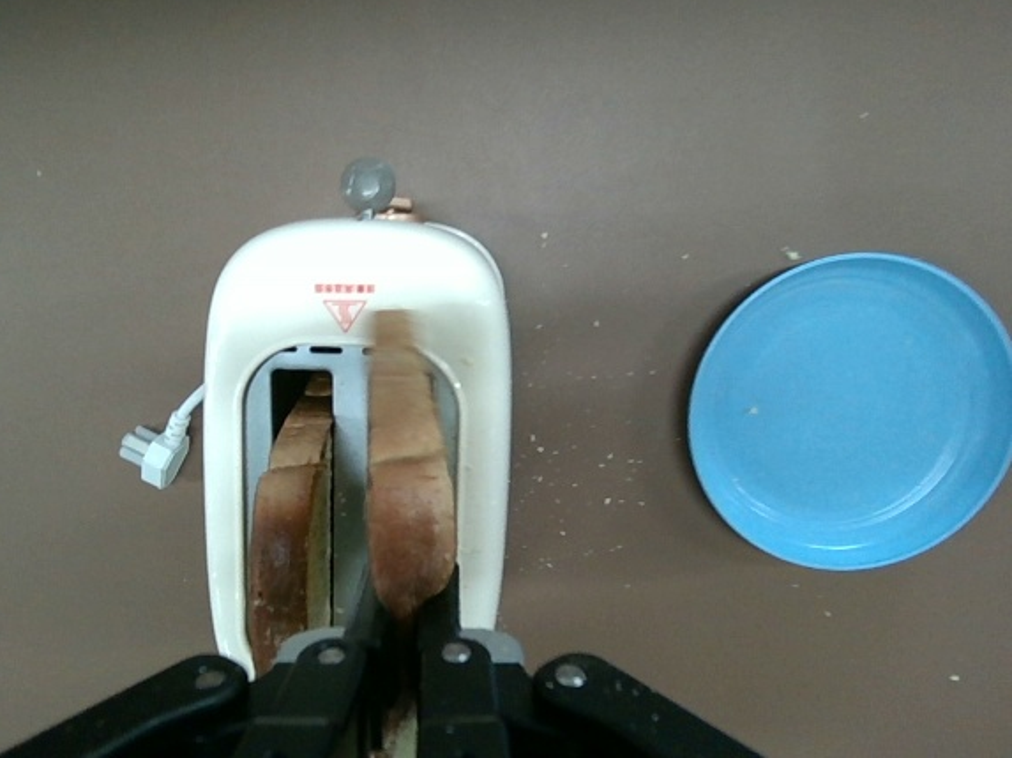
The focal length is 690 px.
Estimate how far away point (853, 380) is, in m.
0.428
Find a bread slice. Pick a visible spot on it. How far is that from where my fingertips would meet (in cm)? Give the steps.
Where the fingertips would meet: pixel (410, 600), depth ~ 16.4 cm
Bread slice: pixel (414, 546), depth ~ 13.7 cm
Forward = object depth - fingertip depth = 13.7 - 16.4 = -2.7 cm
Right of the fingertips ~ 0.3 cm
Down from the fingertips ~ -2.1 cm
Total distance = sqrt(forward**2 + right**2 + down**2) = sqrt((-2.7)**2 + 0.3**2 + (-2.1)**2) = 3.4 cm
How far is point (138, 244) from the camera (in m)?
0.431
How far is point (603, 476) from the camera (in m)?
0.447
